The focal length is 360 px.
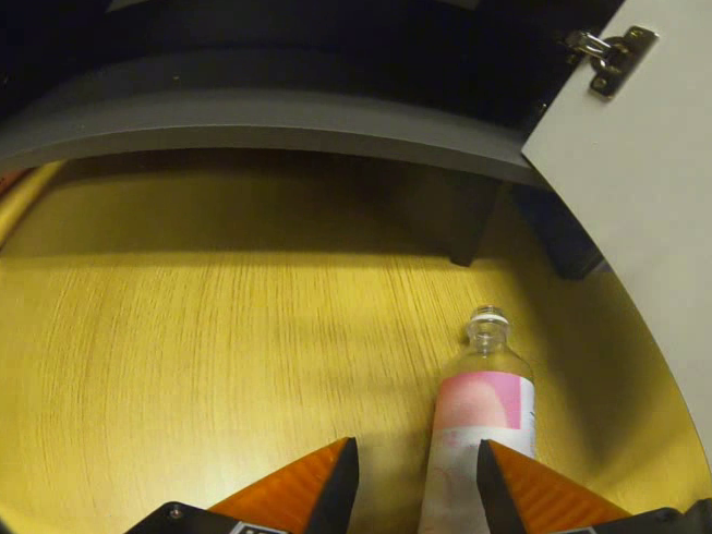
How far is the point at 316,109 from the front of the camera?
0.589 feet

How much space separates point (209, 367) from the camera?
19.2 cm

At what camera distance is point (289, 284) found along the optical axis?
247mm

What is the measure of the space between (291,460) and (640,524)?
17.1 centimetres

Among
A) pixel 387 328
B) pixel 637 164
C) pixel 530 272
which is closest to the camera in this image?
pixel 637 164

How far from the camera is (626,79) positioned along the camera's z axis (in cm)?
11.3

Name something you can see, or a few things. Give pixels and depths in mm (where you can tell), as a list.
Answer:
- metal hinge (616, 53)
- bottle (471, 436)
- raised cabinet (240, 113): 160 mm
- wooden table (164, 364): 186 mm

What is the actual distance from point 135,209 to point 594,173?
0.343 m

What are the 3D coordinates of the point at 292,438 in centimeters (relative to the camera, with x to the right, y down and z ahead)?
(-4.0, 10.7, 17.3)

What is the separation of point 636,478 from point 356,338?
10.90 inches

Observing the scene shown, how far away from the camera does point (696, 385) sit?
77mm

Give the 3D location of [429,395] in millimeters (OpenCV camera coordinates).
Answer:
(45, 94, 206)

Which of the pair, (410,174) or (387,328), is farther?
(410,174)

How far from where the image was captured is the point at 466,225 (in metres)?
0.280

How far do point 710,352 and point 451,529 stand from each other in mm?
139

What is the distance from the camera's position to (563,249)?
0.324 meters

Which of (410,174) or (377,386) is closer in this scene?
(377,386)

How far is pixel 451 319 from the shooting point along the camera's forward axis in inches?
9.97
